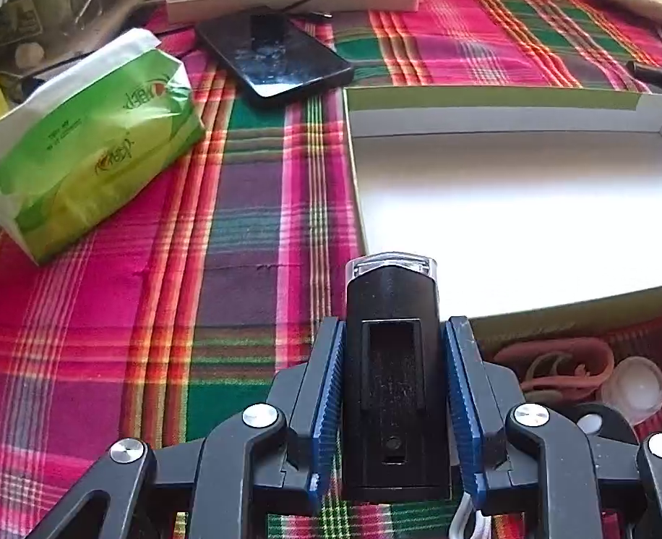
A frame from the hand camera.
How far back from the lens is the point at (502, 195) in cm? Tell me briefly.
Around 22.4 centimetres.
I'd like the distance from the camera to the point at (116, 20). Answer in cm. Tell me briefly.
40.9 centimetres, roughly.
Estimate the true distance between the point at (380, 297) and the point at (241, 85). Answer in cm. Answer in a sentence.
My estimate is 23.5 centimetres.
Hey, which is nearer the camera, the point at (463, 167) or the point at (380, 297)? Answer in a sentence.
The closer one is the point at (380, 297).
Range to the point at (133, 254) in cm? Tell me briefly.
Somewhere near 21.4 centimetres.
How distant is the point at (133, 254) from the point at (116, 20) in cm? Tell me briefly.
approx 36.3 centimetres
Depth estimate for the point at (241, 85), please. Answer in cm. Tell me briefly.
Roughly 29.0 centimetres from the viewpoint.
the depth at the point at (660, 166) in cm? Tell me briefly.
Depth: 23.4 centimetres.
